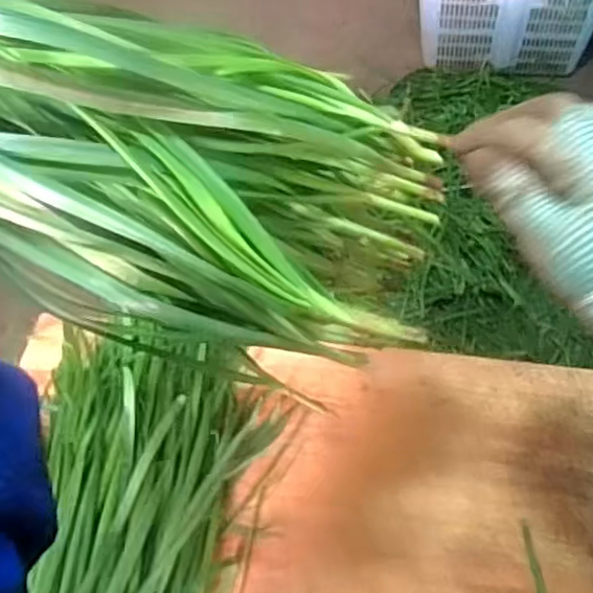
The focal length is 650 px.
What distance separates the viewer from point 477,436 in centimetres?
67.0

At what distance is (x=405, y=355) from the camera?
0.719 m

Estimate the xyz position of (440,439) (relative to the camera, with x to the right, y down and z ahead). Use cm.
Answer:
(15.3, 14.7, 67.7)

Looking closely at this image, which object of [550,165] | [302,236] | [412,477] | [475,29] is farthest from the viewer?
[475,29]

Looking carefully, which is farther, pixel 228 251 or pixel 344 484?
pixel 344 484

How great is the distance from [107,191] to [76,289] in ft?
0.174

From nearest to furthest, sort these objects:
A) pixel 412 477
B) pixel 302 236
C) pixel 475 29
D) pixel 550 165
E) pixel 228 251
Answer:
pixel 550 165, pixel 228 251, pixel 302 236, pixel 412 477, pixel 475 29

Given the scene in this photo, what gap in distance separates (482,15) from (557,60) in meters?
0.268

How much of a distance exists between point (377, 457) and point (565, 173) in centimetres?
46.4

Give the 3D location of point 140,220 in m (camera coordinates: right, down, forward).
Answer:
(-0.067, -0.036, 0.315)

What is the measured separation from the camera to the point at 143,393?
2.353ft

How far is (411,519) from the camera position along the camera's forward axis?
66.0 centimetres

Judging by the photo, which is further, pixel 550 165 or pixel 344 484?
pixel 344 484

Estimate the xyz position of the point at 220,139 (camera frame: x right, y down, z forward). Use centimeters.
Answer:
(-3.4, -7.5, 31.5)

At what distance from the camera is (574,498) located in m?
0.636

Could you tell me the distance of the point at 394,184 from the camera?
34.9 cm

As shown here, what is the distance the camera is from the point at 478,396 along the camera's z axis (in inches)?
27.07

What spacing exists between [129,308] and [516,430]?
1.539 ft

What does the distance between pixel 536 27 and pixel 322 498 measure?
120.8 cm

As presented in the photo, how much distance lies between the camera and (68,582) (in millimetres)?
645

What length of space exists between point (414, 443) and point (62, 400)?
0.363 metres

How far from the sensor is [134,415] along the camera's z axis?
682 mm
